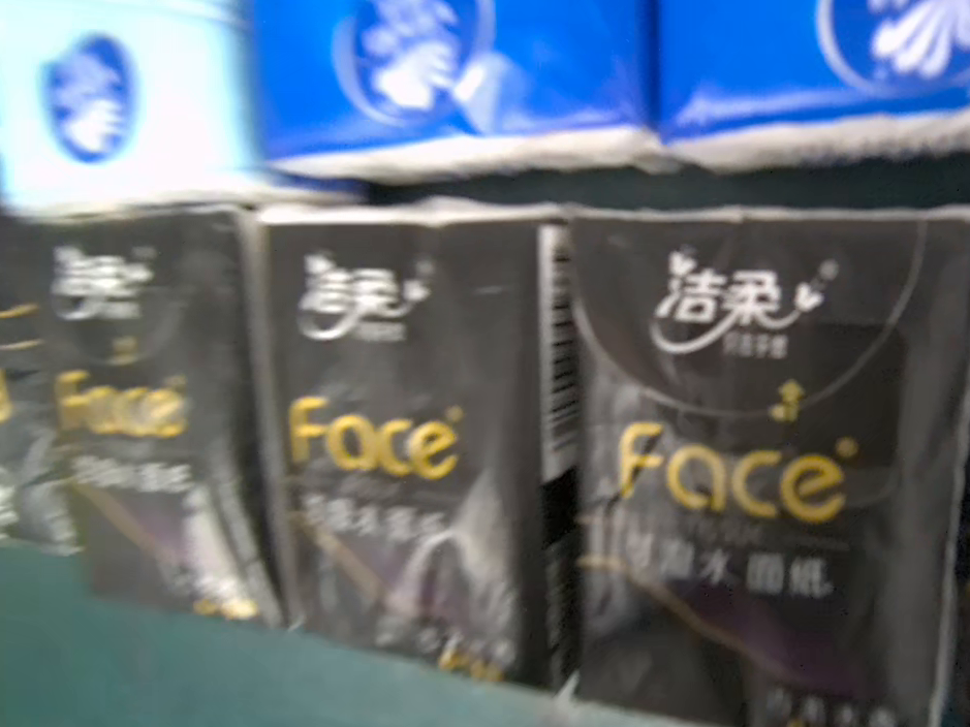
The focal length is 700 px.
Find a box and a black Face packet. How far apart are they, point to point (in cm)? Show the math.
Box: pixel (413, 302), depth ≈ 9.0 cm
Black Face packet: pixel (778, 332), depth ≈ 7.7 cm
Gap in the image plane ≈ 4.4 cm
Depth gap = 9.0 - 7.7 = 1.3 cm
Distance = √(gap in the image plane² + depth gap²) = √(4.4² + 1.3²) = 4.6 cm
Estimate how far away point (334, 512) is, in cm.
9.9
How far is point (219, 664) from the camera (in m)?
0.15
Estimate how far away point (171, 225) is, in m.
0.10
